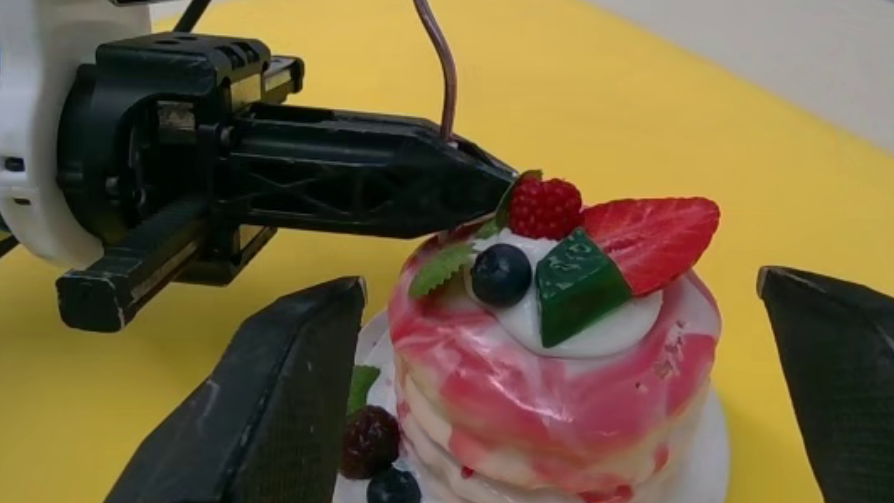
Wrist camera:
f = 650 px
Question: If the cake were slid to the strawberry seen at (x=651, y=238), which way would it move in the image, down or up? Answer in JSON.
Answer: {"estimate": "up"}

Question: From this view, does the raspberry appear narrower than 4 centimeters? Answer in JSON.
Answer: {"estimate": true}

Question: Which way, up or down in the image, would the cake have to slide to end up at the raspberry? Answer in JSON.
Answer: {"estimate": "up"}

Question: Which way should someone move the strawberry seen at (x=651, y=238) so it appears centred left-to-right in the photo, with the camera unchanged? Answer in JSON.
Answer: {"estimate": "left"}

